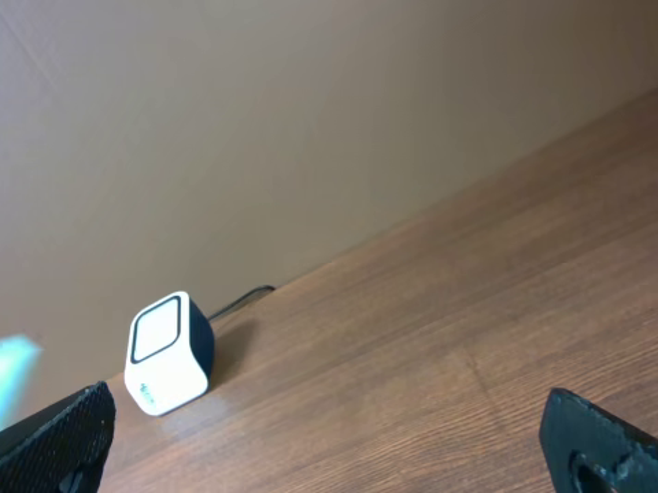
| est. distance the surface at (321, 345) to the surface at (373, 355) | 7.4 cm |
| measured depth of the surface at (321, 345) | 46.7 cm |
| depth to the surface at (251, 21) | 51.5 cm |
| closest between the surface at (387, 447) and the surface at (162, 330) | the surface at (387, 447) |
